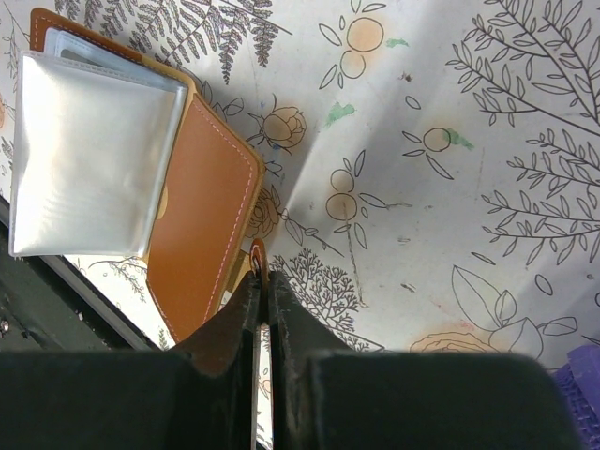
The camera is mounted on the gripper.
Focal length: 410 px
Question: Say which is more distant from the camera: pixel 175,146 or pixel 469,247.
Answer: pixel 175,146

Question: What is the true 3D distance from pixel 47,113 to pixel 142,306? No need to be exact.
Answer: ~121 mm

Question: Identify the one closer to the camera: pixel 142,306 or pixel 408,285.
Answer: pixel 408,285

Question: distance from camera to pixel 184,179? No need to be exact.
Answer: ~165 mm

Question: Pixel 47,113: less than 200 mm from camera? (yes/no)
Answer: yes

Question: Find the depth of pixel 350,220. No need to be exact.
Answer: ~159 mm

Question: How far off is pixel 350,220 from pixel 408,285? No need to be exact.
Answer: ~32 mm

